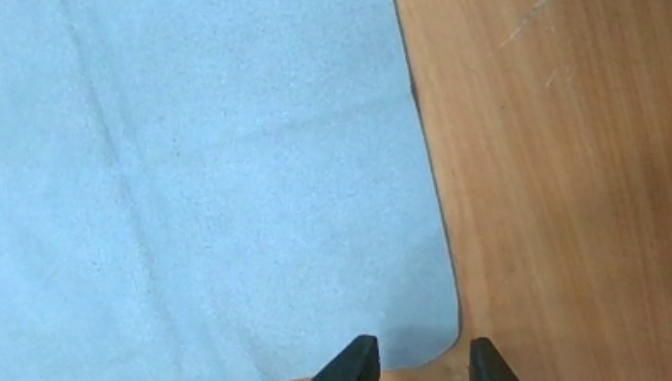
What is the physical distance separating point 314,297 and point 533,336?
48 millimetres

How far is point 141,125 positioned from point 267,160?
0.028 meters

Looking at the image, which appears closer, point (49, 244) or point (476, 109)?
point (476, 109)

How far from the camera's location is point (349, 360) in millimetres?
128

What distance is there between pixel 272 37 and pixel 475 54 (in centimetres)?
4.0

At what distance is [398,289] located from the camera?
153 mm

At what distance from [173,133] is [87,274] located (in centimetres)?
4.1

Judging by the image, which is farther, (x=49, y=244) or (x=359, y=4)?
(x=49, y=244)

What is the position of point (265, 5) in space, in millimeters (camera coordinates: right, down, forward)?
(-13, -35, 148)

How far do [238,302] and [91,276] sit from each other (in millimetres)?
36

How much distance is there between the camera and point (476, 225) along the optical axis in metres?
0.145

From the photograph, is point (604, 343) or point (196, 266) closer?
point (604, 343)

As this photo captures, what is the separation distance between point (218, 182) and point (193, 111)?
0.015 metres

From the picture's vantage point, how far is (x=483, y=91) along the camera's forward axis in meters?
0.139

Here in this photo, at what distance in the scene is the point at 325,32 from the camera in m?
0.145

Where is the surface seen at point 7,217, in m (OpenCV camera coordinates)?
(-0.074, 0.007, 0.177)

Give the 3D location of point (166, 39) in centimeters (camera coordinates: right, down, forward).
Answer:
(-3.3, -3.0, 15.6)

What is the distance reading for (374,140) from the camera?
14.7cm

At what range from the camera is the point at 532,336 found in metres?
0.147

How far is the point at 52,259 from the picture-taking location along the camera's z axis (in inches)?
6.96

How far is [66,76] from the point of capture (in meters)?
0.165
